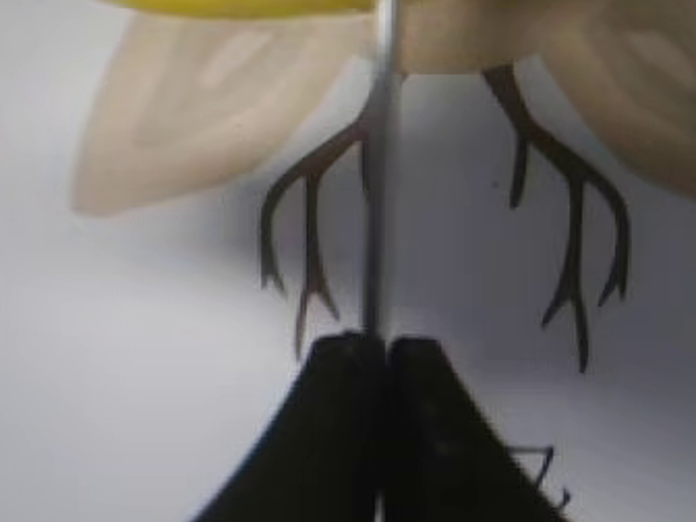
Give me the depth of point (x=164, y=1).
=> 0.158 metres
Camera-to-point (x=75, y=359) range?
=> 0.201 metres
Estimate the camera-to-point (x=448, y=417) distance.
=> 0.098 metres
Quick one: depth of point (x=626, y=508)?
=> 0.198 metres
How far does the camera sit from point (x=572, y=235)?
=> 0.188 metres
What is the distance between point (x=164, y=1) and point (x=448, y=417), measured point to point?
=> 0.090 metres
